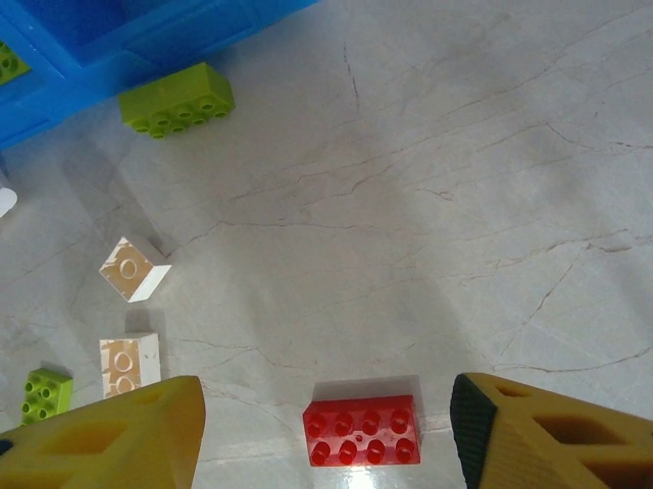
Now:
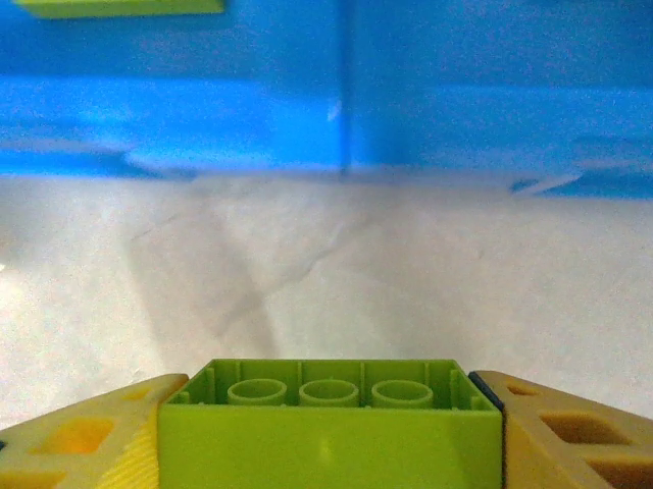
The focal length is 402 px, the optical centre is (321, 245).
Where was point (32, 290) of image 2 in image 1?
[33, 206]
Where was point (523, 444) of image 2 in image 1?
on the gripper
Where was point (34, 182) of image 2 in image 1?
[22, 160]
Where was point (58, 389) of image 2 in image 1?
[54, 244]
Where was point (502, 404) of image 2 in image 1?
on the gripper
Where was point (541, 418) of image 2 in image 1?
on the gripper
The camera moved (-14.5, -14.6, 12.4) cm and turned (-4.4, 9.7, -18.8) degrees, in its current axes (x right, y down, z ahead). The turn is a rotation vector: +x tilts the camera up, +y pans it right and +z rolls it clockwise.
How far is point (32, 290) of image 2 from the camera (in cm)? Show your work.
Match in image 1: (33, 206)
Lens distortion: small
Corrected for the turn = (33, 206) rotated by (4.4, -9.7, 18.8) degrees = (-52, 47)
Parallax in y = 47 - 290 = -243 px
Pixels from centre = 47 - 245 = -198 px
Depth = (focal length · move down - pixels from centre · move ahead) / parallax = (402 · (-14.6) - (-198) · 12.4) / (-243) = (-5869.2 - (-2455.2)) / (-243) = -3414 / (-243) = 14.0 cm
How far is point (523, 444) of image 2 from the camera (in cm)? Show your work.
Match in image 1: it moves with the camera, so can't triangulate
Estimated depth ≈ 6.7 cm
